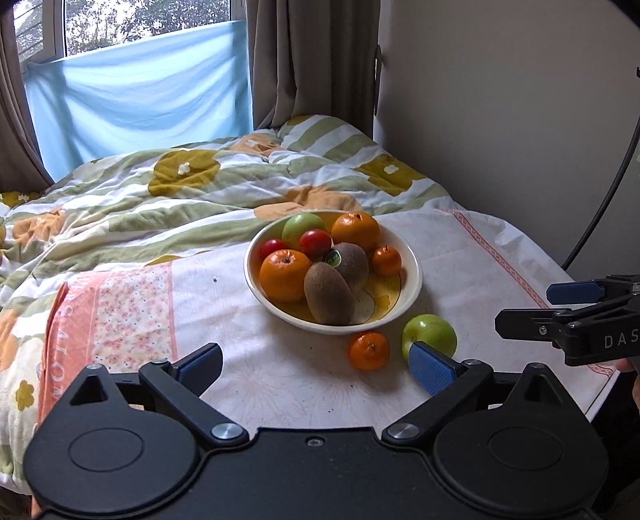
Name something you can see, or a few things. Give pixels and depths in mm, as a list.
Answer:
- loose mandarin (369, 350): 257 mm
- rumpled flowered quilt (180, 188): 836 mm
- table cloth (256, 376): 266 mm
- blue sheet (140, 96): 1068 mm
- loose green apple (430, 334): 253 mm
- white bowl (412, 296): 298 mm

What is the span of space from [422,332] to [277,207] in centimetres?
61.5

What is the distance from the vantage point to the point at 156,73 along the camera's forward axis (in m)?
1.028

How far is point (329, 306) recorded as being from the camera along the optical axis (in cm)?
27.3

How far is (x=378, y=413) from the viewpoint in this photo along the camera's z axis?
0.243 m

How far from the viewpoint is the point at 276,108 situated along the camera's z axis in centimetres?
115.9

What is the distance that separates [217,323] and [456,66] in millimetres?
1168

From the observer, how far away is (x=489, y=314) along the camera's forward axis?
0.326 m

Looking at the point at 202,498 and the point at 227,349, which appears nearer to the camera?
the point at 202,498

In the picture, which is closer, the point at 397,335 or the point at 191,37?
the point at 397,335

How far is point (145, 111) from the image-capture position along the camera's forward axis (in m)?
1.131

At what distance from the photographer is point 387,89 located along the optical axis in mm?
1223

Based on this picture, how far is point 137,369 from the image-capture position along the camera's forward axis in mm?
256

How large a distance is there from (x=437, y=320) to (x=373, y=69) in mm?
1425

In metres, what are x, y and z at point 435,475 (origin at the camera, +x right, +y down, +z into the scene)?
(0.024, 0.040, 0.047)

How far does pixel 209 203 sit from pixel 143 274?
494 millimetres

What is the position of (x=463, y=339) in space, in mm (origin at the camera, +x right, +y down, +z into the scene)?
(165, 69, 300)

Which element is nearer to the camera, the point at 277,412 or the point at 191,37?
the point at 277,412
